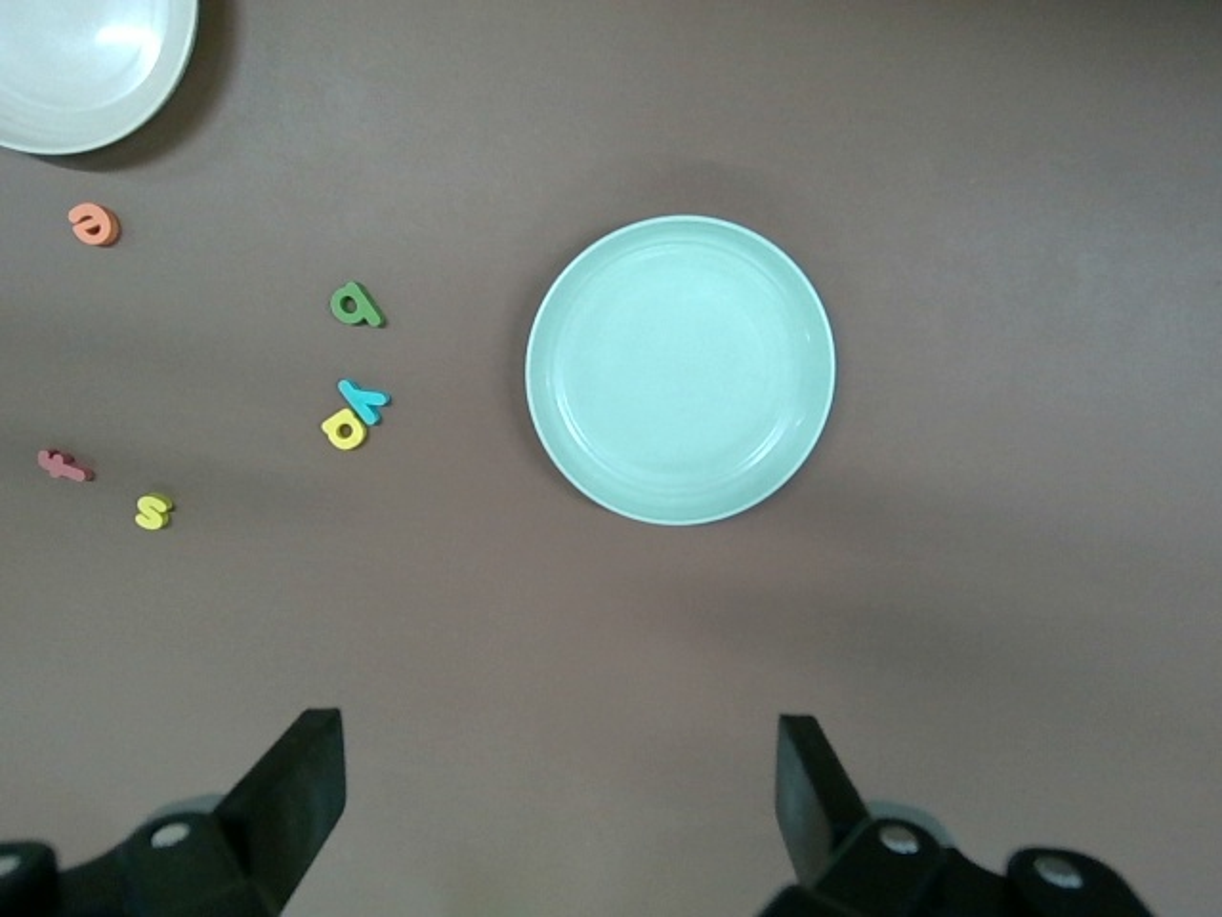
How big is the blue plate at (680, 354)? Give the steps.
Physical size ≈ 19.9 cm
Opposite edges: (680, 216), (680, 524)
Apparent size = 524 - 216 = 308 px
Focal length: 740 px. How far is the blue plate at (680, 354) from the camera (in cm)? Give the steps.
Distance = focal length · physical size / apparent size = 740 · 19.9 / 308 = 47.8 cm
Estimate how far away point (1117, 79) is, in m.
0.455
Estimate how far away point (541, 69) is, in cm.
45.5
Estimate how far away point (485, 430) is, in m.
0.509
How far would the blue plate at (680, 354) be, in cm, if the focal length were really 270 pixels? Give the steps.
Distance = focal length · physical size / apparent size = 270 · 19.9 / 308 = 17.4 cm
